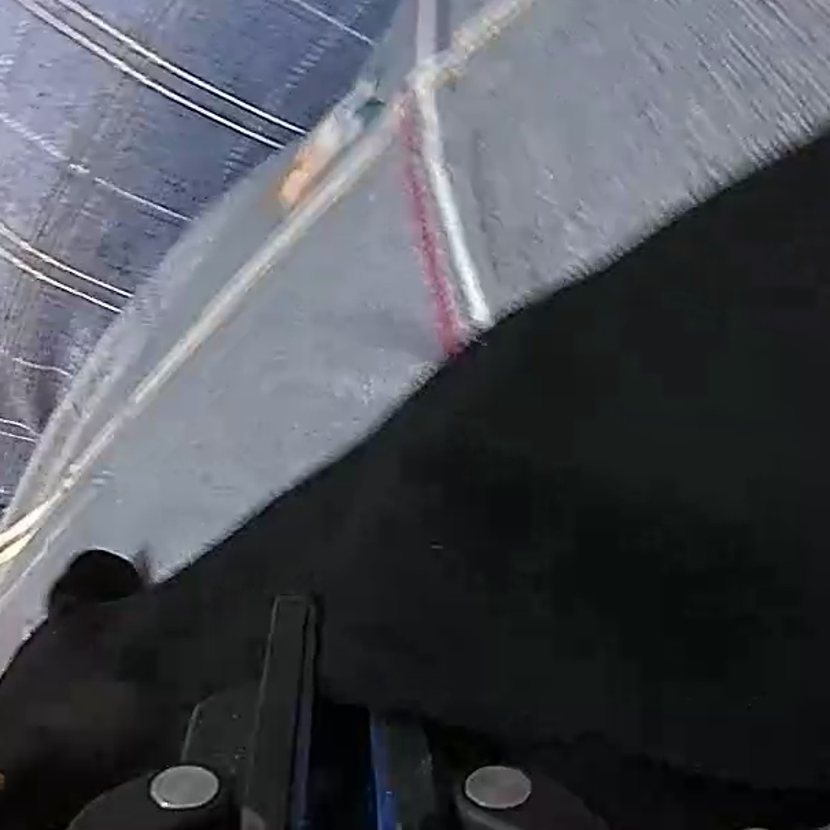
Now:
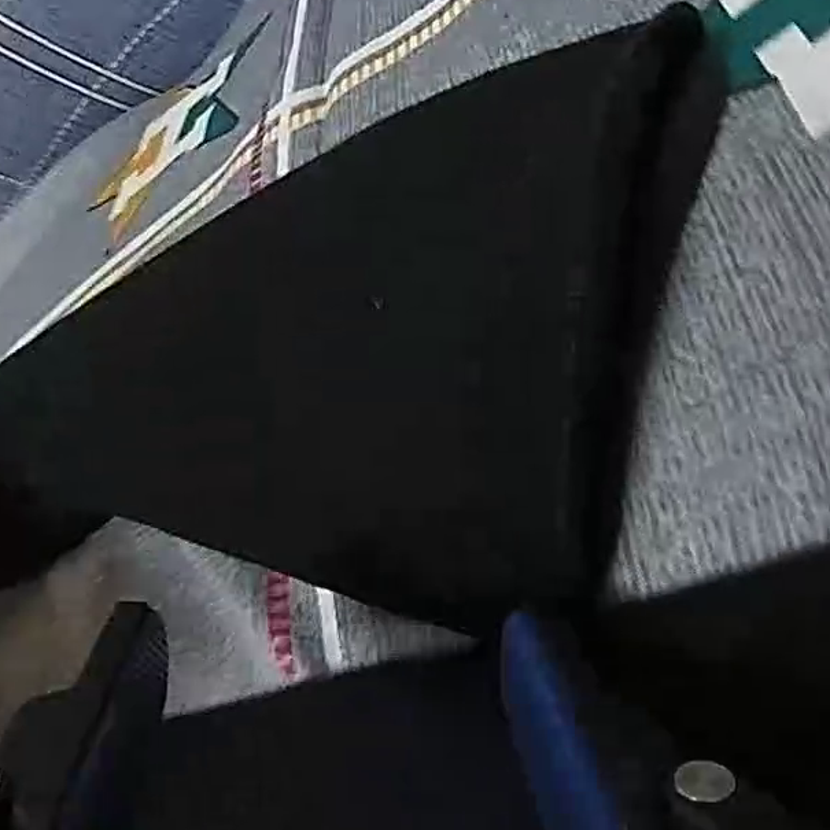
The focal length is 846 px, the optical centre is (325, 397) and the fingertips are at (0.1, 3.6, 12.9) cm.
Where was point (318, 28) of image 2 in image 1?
[442, 28]
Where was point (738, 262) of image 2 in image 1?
[737, 33]
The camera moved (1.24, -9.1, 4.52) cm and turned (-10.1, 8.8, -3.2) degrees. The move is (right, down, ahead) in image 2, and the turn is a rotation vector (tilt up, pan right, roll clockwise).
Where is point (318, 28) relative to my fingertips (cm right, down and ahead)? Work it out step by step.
Match in image 1: (442, 28)
Lens distortion: too large to triangulate
Depth by eye ≈ 25.5 cm
Right of the camera ≈ -0.2 cm
Down from the camera ≈ -11.9 cm
Offset = (right, down, depth) − fingertips = (-0.2, -11.9, 25.5) − (0.1, 3.6, 12.9) = (-0.3, -15.5, 12.6) cm
Between the fingers? no
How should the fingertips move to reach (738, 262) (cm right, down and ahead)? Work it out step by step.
Match in image 1: (737, 33)
Lens distortion: too large to triangulate
Depth by eye ≈ 12.2 cm
Right of the camera ≈ 6.6 cm
Down from the camera ≈ -2.1 cm
Offset = (right, down, depth) − fingertips = (6.6, -2.1, 12.2) − (0.1, 3.6, 12.9) = (6.5, -5.7, -0.7) cm
Between the fingers? no
